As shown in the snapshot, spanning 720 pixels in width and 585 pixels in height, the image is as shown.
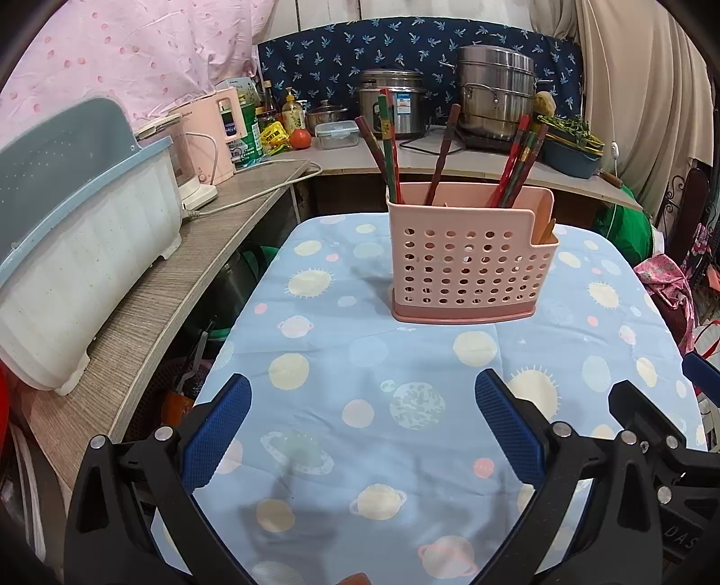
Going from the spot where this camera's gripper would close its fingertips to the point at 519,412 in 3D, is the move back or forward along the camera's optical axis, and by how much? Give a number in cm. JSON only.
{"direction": "back", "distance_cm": 5.5}

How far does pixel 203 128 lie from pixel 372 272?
1.824 ft

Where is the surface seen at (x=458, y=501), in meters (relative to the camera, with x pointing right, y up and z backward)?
(0.081, -0.174, -0.171)

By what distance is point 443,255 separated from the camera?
0.256 metres

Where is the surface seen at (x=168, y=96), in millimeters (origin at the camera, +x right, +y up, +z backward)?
(-561, 572, -504)

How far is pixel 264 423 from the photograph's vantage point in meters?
0.242

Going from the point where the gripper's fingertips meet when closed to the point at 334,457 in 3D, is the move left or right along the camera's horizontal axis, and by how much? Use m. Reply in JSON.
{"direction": "left", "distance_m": 0.024}

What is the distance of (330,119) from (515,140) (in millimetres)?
924

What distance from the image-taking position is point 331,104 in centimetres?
97.2

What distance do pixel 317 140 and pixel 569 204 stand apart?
0.941m

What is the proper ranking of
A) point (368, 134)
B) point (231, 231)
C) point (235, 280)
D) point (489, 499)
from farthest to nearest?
point (235, 280) > point (231, 231) > point (368, 134) > point (489, 499)

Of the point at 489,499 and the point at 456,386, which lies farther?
the point at 456,386

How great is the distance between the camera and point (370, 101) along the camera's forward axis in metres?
0.773

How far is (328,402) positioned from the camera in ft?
0.841

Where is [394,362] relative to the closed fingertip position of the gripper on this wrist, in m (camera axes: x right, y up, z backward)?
(0.036, -0.040, -0.153)

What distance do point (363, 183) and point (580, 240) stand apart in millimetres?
609

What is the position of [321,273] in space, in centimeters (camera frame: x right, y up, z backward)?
(-5.9, 2.8, -40.7)

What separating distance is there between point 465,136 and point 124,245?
92.9 cm

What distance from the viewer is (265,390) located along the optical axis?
0.884 feet

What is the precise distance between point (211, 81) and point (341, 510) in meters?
1.247

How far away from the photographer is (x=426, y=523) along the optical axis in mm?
161

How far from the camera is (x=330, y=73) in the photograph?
3.043 feet

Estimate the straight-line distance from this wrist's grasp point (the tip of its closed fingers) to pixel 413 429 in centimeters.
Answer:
14.2

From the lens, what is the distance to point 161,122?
14.42 inches

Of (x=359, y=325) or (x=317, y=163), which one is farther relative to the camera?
(x=317, y=163)

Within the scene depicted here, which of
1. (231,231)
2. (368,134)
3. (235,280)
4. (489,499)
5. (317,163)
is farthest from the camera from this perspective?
(317,163)

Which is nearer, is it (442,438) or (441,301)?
(442,438)
